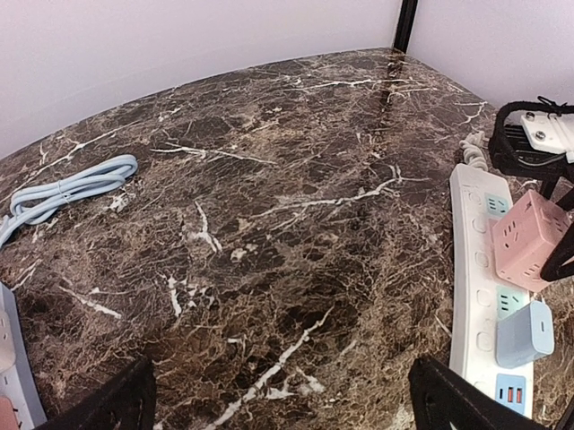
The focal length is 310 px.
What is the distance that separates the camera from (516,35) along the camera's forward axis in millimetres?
445

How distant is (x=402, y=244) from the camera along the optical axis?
0.294 metres

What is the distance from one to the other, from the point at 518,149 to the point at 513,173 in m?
0.018

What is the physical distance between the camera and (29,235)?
0.286 m

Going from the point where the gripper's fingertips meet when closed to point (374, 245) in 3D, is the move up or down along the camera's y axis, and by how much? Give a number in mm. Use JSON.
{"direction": "up", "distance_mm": 25}

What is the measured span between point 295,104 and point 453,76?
49.3 centimetres

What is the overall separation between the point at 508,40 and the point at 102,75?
822 millimetres

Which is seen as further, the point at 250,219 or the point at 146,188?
the point at 146,188

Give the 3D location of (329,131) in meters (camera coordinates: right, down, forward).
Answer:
(0.069, -0.117, 0.411)

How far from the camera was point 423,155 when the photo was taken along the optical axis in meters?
0.388

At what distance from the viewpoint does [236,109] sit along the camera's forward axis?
444 mm

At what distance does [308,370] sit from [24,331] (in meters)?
0.272

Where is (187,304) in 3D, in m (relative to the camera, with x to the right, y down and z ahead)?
(-0.079, 0.076, 0.249)

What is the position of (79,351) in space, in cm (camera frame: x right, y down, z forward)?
(-17.5, 11.8, 21.1)

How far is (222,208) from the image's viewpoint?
0.318 metres

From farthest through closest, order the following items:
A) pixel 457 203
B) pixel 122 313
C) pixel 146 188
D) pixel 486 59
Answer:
pixel 486 59 → pixel 146 188 → pixel 457 203 → pixel 122 313

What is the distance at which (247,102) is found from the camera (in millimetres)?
456

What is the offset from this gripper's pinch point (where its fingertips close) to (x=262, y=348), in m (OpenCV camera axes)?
(-0.016, 0.050, 0.135)

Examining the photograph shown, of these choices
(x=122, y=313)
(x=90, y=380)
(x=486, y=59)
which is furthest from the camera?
(x=486, y=59)

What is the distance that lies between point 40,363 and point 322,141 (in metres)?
0.410

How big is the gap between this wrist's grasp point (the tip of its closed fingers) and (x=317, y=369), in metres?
0.143

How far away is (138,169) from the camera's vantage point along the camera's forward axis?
356 millimetres

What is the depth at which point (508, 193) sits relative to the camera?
0.998 feet

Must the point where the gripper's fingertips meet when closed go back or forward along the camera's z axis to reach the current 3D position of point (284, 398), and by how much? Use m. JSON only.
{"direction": "forward", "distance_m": 0.110}

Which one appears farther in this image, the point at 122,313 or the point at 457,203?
the point at 457,203

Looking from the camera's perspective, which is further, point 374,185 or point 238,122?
point 238,122

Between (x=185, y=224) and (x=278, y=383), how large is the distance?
179 millimetres
